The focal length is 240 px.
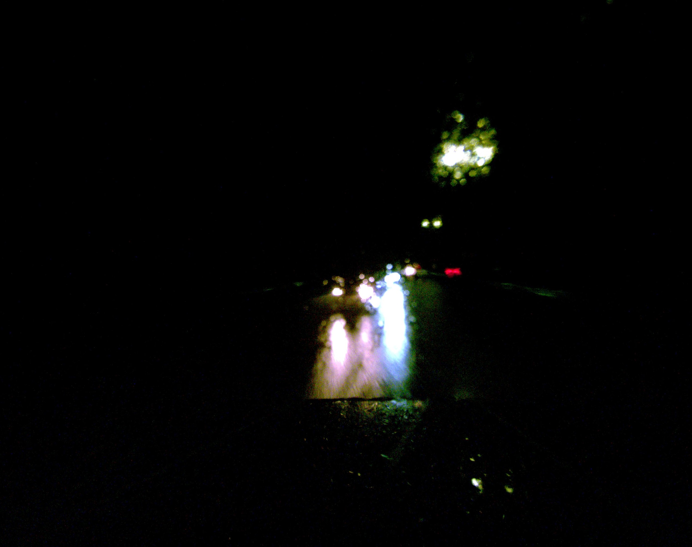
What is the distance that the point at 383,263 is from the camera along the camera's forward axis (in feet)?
214

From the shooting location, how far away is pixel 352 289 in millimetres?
10062

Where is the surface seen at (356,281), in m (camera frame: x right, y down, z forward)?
(0.36, 0.22, 9.96)

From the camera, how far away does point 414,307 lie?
33.7 ft

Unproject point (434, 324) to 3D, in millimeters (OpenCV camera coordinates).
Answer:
(2500, 1393, 6981)

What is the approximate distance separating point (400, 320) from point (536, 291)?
4.80 metres

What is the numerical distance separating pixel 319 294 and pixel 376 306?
7.30 meters

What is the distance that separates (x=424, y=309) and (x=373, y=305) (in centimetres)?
203

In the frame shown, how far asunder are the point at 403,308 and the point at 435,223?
41.3 metres

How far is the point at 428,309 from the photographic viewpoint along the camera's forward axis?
9.54 m

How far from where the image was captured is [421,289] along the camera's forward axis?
18503 mm

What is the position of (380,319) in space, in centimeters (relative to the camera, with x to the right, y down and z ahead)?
(109, 144, 807)

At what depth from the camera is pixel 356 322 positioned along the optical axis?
32.4 ft

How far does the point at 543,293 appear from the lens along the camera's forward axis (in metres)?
7.83

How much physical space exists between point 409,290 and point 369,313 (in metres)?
9.87

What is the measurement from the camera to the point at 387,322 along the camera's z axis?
761 centimetres

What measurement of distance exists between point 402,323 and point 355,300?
2.53 metres

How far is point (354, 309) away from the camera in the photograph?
9974mm
